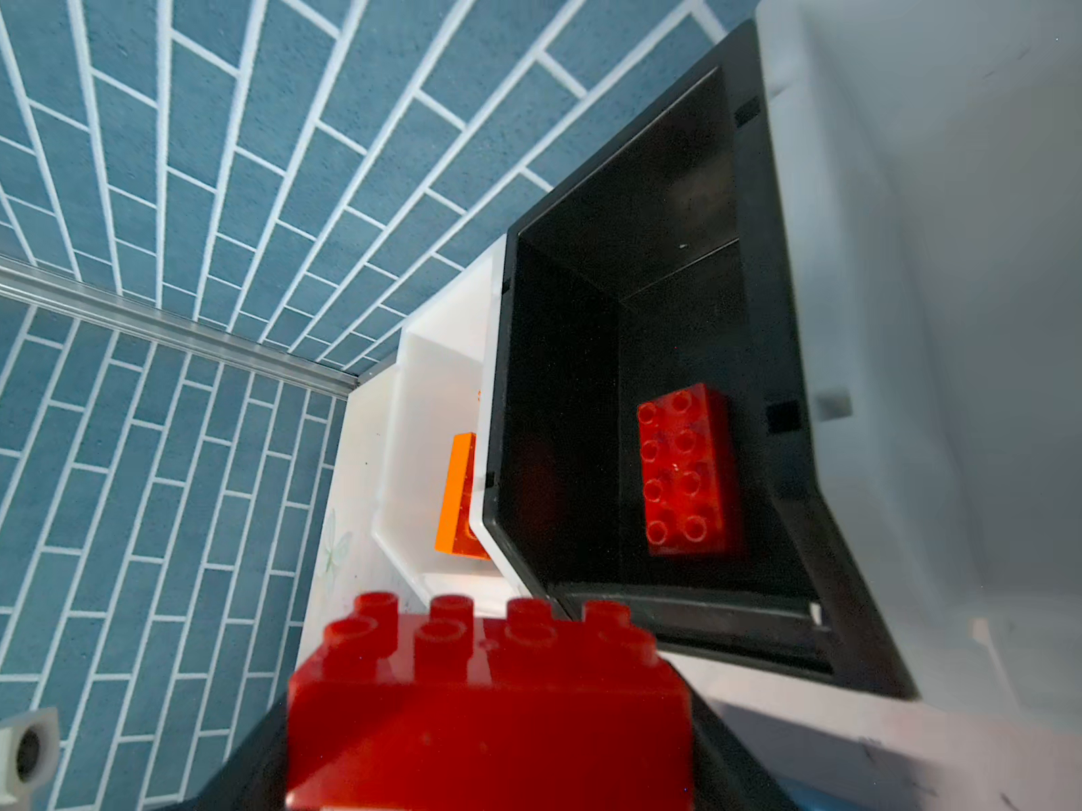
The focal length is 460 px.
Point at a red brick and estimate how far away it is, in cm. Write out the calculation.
Position in the image: (487, 702)
Opposite edges: (287, 702), (691, 702)
Apparent span = 691 - 287 = 404 px
True span: about 5.9 cm
Depth = focal length * true span / apparent span = 460 * 5.9 / 404 = 6.7 cm
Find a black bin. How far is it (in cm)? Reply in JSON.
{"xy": [551, 392], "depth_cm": 21.6}
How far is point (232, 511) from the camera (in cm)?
62.3
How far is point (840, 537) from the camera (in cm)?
9.9
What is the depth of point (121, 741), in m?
0.523
